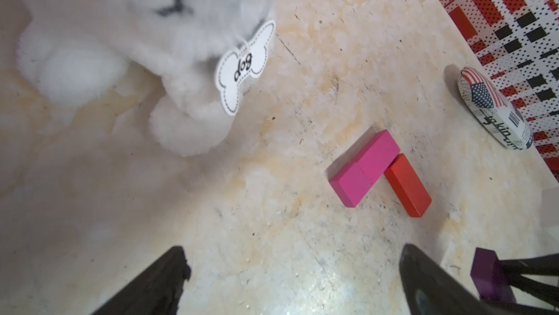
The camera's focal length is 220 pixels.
Question: Straight-line distance, gripper fingertips to the pink block at [351, 184], in centimetres?
Answer: 13.0 cm.

Question: What is the full left/right, up/down, forward/back move of the jaws toward the purple block at [490, 279], in centimetres?
Answer: Right 16.9 cm / down 10.2 cm / forward 5.2 cm.

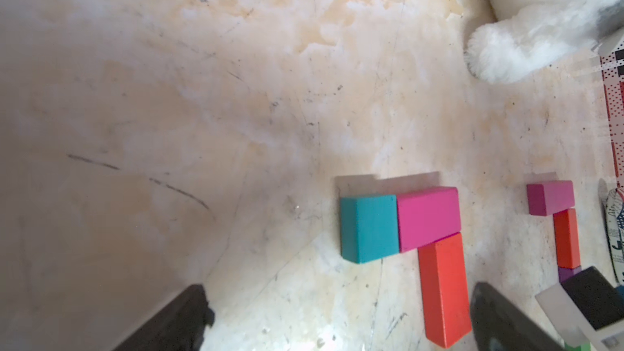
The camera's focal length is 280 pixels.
Question: Straight-line distance, gripper fingertips to the teal block at [369, 214], in centimetres?
Answer: 5.1 cm.

